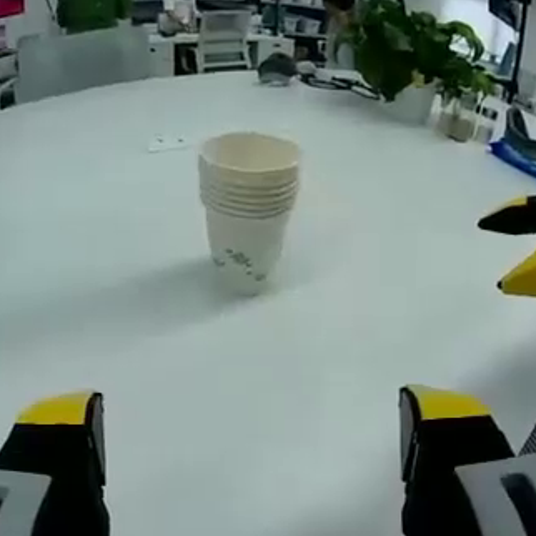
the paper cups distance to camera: 9.4 inches.
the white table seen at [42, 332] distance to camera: 9.8 inches.
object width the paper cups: 2.4 inches.
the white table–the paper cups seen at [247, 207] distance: 7.8 inches.
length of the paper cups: 5.2 inches.
